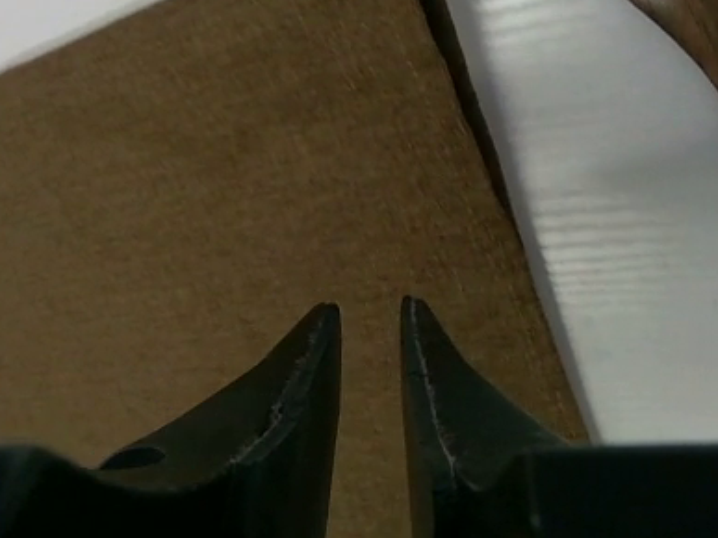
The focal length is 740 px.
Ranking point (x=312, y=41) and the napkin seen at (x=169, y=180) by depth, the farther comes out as the napkin seen at (x=169, y=180).
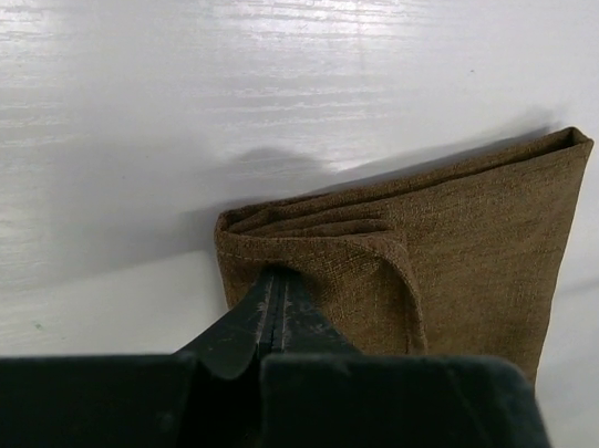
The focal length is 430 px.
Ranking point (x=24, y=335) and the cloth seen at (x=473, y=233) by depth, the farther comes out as the cloth seen at (x=473, y=233).
